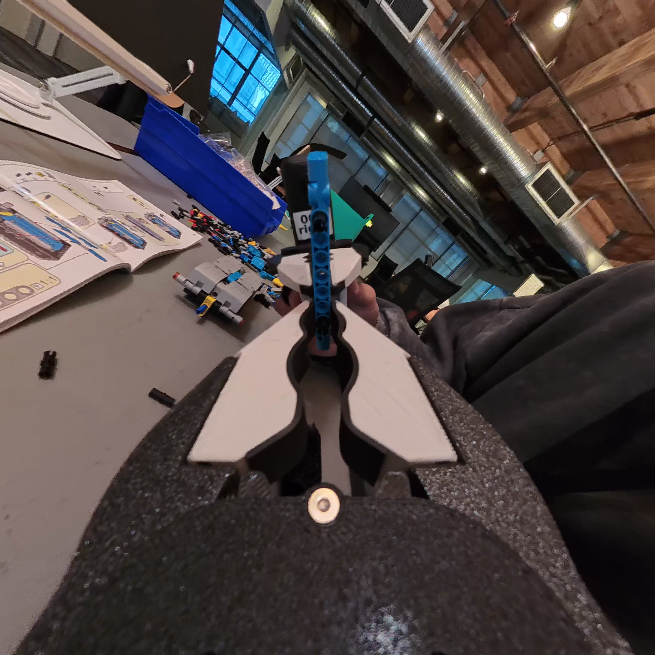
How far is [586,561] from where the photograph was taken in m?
0.206

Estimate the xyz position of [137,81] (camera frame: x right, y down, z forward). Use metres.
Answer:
(-0.263, -0.341, 0.381)

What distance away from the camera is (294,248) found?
263 mm

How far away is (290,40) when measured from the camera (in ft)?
15.928

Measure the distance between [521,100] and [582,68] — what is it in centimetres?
79.8

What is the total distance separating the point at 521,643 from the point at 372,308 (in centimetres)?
27.5

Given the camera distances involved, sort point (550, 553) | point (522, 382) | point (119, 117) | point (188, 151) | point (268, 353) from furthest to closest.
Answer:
point (119, 117) → point (188, 151) → point (522, 382) → point (268, 353) → point (550, 553)

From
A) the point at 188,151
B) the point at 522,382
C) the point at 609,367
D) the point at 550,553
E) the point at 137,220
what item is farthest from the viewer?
the point at 188,151

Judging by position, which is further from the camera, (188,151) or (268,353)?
(188,151)

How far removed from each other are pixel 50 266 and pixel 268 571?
23.6 centimetres

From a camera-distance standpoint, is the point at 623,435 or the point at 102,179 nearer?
the point at 623,435

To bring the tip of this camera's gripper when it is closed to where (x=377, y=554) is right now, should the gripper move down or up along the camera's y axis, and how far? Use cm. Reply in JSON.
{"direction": "down", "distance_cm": 5.2}

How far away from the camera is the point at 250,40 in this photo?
194.84 inches

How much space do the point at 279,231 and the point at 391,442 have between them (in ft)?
3.240

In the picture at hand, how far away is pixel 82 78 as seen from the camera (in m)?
0.398

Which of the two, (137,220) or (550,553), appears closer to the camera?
(550,553)

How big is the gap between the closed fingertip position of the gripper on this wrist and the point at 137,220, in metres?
0.307

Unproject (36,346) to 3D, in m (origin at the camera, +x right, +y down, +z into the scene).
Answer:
(-0.163, 0.011, 0.154)

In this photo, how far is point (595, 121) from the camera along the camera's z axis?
2.987m

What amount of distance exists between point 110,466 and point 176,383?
0.069 meters

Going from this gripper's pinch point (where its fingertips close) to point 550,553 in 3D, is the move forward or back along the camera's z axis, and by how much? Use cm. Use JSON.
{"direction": "back", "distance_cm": 10.4}

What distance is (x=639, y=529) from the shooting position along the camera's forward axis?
0.192m

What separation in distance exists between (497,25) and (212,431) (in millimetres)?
4626

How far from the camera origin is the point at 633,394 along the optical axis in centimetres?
23.1

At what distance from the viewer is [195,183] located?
555 mm

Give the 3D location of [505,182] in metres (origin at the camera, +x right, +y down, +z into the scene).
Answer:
(2.330, -1.905, 3.606)

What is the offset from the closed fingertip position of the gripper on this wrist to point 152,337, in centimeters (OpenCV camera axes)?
(-13.7, 2.2, 6.3)
